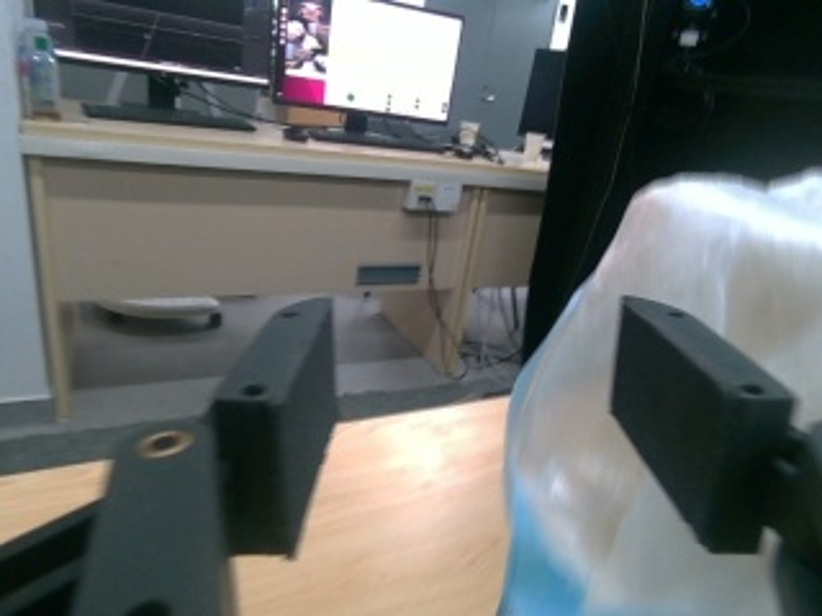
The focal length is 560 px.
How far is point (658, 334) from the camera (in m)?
0.088
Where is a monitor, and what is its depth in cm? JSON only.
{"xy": [368, 52], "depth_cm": 172.9}
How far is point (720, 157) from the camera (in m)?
1.370
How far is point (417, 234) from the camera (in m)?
1.666
